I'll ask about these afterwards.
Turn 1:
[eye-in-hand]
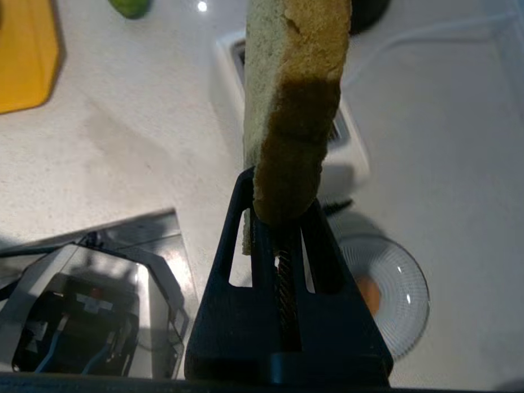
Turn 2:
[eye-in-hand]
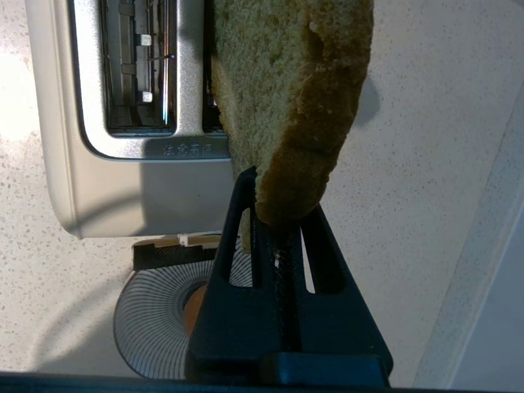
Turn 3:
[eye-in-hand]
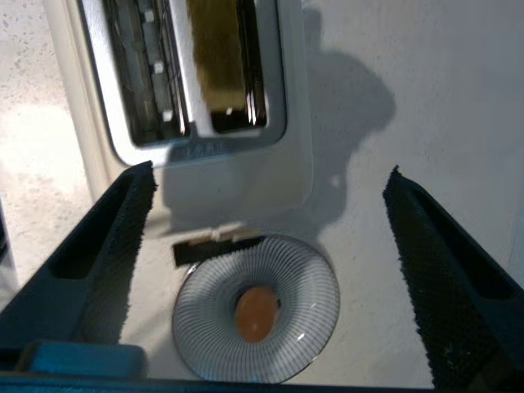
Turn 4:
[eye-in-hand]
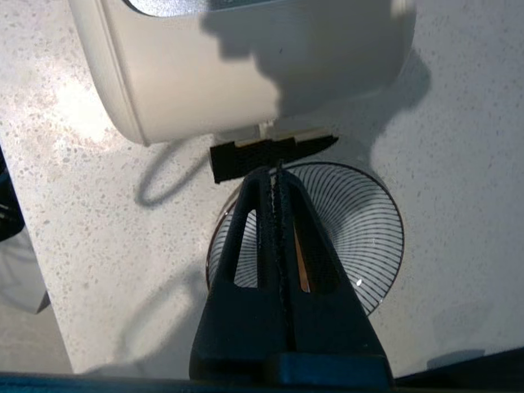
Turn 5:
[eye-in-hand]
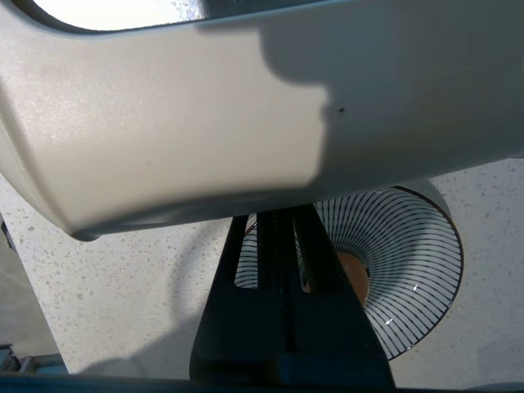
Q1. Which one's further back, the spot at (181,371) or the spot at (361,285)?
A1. the spot at (181,371)

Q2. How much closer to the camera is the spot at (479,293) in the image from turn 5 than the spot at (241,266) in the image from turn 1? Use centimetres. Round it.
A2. 18 cm

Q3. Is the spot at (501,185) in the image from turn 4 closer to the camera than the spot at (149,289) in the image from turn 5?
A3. no

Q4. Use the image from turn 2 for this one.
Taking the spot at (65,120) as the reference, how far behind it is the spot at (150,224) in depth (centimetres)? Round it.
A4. about 3 cm

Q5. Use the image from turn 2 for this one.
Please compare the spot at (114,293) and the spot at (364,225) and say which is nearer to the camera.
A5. the spot at (114,293)

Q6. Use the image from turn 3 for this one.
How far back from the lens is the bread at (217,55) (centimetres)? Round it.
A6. about 18 cm

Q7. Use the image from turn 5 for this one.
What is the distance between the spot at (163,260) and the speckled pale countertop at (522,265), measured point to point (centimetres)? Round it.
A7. about 31 cm

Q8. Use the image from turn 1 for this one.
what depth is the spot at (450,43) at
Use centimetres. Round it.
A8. about 64 cm

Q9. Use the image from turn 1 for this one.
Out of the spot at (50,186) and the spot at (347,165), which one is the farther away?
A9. the spot at (50,186)

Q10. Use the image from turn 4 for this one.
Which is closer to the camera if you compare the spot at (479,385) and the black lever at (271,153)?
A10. the black lever at (271,153)

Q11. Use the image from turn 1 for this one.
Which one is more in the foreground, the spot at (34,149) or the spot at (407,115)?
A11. the spot at (34,149)

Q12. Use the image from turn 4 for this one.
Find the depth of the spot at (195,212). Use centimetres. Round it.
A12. about 32 cm

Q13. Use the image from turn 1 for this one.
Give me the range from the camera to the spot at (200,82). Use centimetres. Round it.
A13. about 56 cm

